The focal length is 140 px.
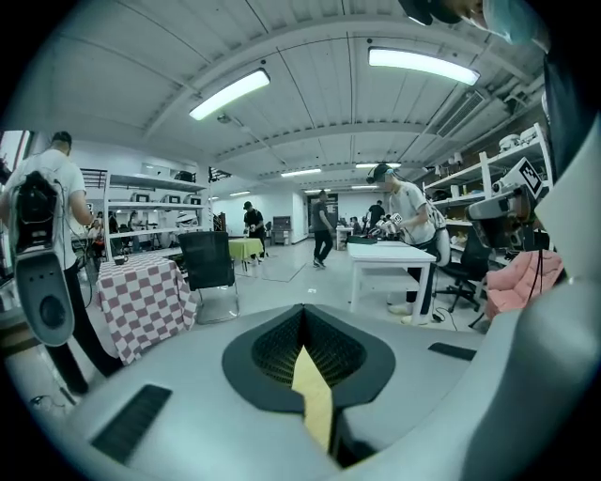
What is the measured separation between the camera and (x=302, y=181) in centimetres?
541.1

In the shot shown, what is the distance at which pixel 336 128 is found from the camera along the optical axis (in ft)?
7.88

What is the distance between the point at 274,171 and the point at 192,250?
4.62 m

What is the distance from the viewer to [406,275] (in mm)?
1038

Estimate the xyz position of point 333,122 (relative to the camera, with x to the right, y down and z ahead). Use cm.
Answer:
(63.0, -226.3, 232.2)

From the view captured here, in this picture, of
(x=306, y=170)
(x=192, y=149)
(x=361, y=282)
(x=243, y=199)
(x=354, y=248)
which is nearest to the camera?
(x=361, y=282)

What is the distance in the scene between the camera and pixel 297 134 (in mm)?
2652

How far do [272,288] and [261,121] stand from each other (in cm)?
306.6

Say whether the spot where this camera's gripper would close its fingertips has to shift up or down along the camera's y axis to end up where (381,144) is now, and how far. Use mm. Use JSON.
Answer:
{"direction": "up", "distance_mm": 2412}

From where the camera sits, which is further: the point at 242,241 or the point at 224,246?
the point at 242,241

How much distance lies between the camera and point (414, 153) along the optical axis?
3.10 m

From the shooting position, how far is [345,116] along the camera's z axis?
6.861 feet

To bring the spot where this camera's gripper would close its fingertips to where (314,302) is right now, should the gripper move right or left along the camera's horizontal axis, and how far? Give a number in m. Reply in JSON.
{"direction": "right", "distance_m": 0.158}

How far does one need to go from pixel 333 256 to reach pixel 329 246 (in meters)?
1.16

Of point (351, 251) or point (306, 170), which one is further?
point (306, 170)

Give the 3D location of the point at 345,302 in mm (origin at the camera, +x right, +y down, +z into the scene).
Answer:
(580, 873, 1766)

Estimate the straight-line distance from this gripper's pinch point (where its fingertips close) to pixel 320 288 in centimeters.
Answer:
224.6

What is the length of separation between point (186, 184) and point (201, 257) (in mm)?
1925

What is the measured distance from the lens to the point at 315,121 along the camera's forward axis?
2307mm

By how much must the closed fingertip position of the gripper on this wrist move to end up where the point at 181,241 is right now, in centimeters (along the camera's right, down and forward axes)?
(-114.6, -0.8, 100.2)

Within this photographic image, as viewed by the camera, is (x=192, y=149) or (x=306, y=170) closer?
(x=192, y=149)

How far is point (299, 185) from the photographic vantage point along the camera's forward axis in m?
5.58

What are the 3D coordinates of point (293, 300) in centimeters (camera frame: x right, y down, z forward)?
(-11.7, 87.7, 187.3)

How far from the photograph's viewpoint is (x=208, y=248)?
4.089ft

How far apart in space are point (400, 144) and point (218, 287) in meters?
5.13

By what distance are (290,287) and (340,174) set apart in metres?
4.53

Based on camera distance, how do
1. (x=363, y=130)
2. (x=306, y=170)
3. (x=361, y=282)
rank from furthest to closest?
(x=306, y=170)
(x=363, y=130)
(x=361, y=282)
